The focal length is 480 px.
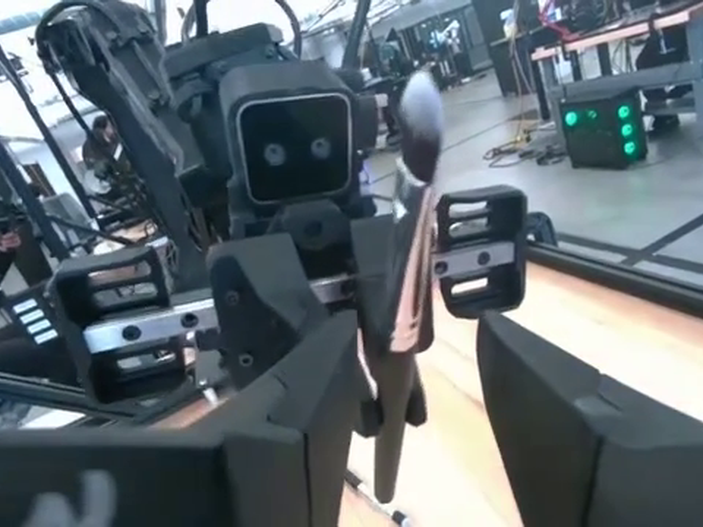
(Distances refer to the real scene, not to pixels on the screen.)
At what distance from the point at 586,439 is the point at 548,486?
0.016 m

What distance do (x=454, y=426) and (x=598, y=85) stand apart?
11.226 ft

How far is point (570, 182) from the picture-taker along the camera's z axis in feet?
11.194

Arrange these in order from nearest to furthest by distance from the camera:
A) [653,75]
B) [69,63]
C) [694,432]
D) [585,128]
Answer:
1. [694,432]
2. [69,63]
3. [653,75]
4. [585,128]

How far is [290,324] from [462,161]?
430.8 centimetres

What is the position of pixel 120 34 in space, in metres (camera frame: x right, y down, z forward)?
(-0.186, -0.185, 0.390)

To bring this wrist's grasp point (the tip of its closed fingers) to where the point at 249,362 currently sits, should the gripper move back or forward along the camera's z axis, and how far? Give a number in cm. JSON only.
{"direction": "forward", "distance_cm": 7.4}

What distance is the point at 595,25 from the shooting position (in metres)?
3.038

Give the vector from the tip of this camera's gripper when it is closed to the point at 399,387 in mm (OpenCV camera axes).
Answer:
(0, 18, 31)

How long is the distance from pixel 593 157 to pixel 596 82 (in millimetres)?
494

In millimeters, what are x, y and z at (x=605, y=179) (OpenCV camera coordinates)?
(1757, -581, 3237)

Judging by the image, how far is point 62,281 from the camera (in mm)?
173

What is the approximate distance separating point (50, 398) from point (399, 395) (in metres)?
0.596

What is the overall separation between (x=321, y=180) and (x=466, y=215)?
6.5 centimetres

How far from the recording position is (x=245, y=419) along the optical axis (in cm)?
6.3

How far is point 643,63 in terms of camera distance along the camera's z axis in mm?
2910

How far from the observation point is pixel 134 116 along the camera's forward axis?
0.372 metres

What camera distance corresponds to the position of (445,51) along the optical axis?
441.9 centimetres

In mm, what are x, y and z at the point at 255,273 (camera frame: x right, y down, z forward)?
(-34, 3, 174)

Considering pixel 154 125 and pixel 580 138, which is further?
pixel 580 138

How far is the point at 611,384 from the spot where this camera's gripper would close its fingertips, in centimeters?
4.6

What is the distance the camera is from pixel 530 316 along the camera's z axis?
53.5 cm

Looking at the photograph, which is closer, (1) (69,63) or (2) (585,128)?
(1) (69,63)

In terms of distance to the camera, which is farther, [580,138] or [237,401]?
[580,138]

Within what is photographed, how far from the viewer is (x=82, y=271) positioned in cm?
17.5

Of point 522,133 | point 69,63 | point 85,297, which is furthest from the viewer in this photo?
point 522,133

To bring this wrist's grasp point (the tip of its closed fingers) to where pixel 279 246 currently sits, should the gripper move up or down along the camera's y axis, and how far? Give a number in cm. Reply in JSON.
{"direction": "up", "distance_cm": 2.5}
